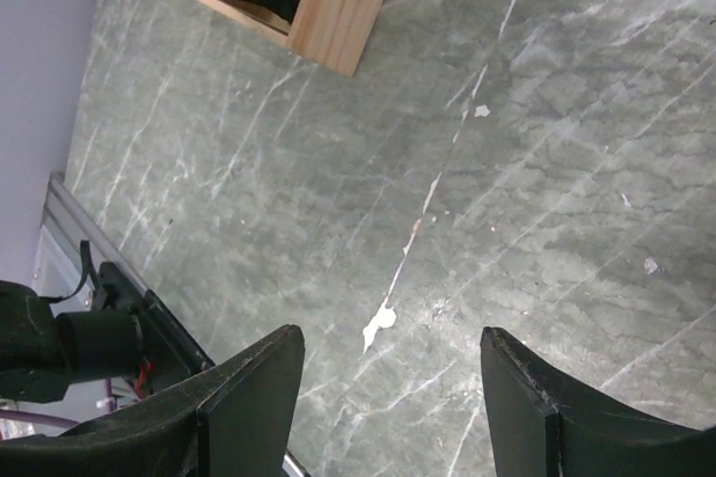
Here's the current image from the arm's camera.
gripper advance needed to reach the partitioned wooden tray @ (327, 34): 20.2 centimetres
